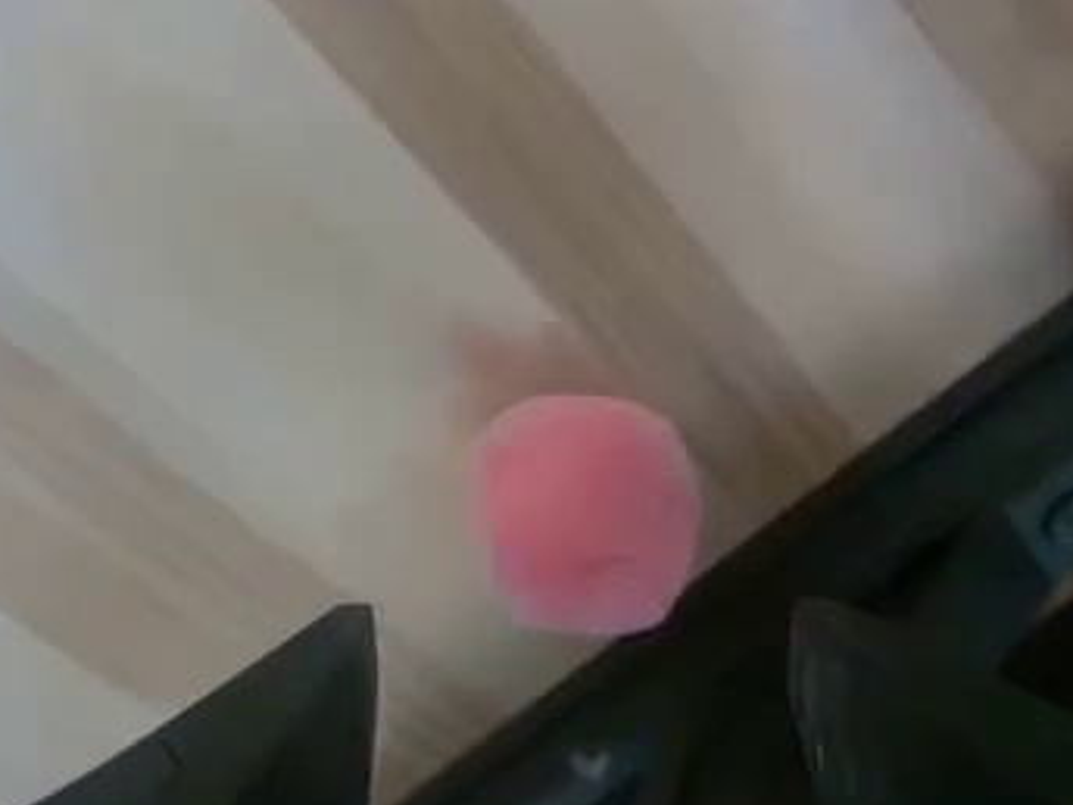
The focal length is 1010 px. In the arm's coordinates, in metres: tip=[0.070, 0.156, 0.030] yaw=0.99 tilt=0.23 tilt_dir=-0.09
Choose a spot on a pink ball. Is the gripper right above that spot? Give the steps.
Pink ball: pixel (584, 513)
Going straight down, the gripper lands at: (554, 518)
Offset right in the image ~ 0.004 m
Offset up in the image ~ 0.000 m
Image right, in the arm's axes = (cos(yaw), sin(yaw)) = (cos(0.99), sin(0.99)) = (0.549, 0.836)
Image up, in the arm's axes = (-sin(yaw), cos(yaw)) = (-0.836, 0.549)
Move = offset right * image right + offset up * image up = 0.004 * (0.549, 0.836) + 0.000 * (-0.836, 0.549) = (0.002, 0.003) m
New position = tip + move = (0.070, 0.156) + (0.002, 0.003) = (0.072, 0.159) m
Length of the move = sqrt(0.002**2 + 0.003**2) = 0.004 m
Lined up (within 0.02 m)? 0.004 < 0.02, so yes
